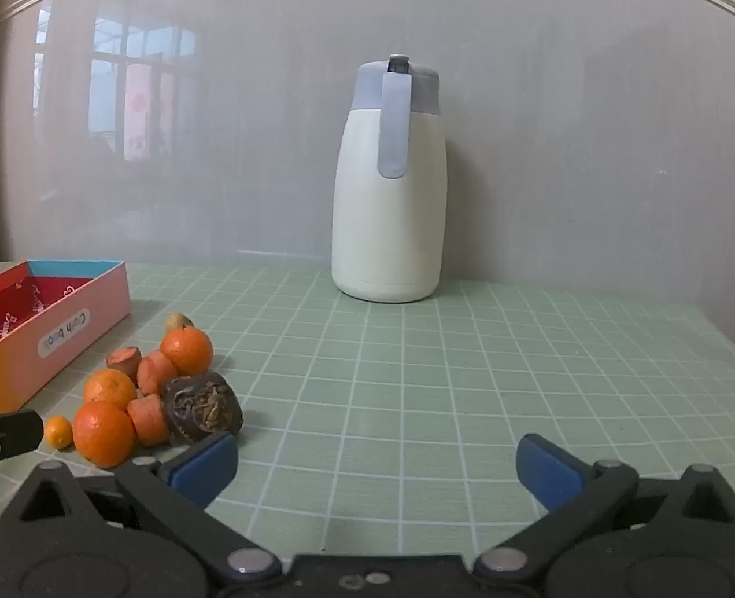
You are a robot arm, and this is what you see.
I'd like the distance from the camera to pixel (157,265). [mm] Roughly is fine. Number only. 604
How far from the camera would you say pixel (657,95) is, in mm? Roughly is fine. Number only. 480
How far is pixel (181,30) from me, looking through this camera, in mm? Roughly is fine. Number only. 525
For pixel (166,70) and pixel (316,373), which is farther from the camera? pixel (166,70)
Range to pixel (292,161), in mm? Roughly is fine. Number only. 579
